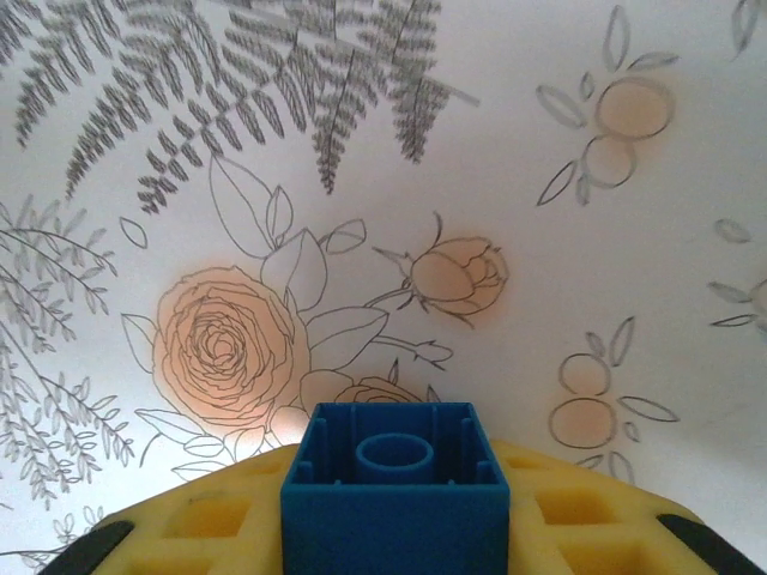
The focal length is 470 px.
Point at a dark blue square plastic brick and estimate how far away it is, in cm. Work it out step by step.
Location: (396, 488)
Endpoints: (282, 489), (508, 489)
Apparent span = 508 - 282 = 226 px
Physical span ~ 3.3 cm
Distance = focal length * physical span / apparent span = 470 * 3.3 / 226 = 6.9 cm
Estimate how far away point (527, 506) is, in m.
0.07
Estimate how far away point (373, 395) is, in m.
0.10
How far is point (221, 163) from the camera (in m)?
0.10
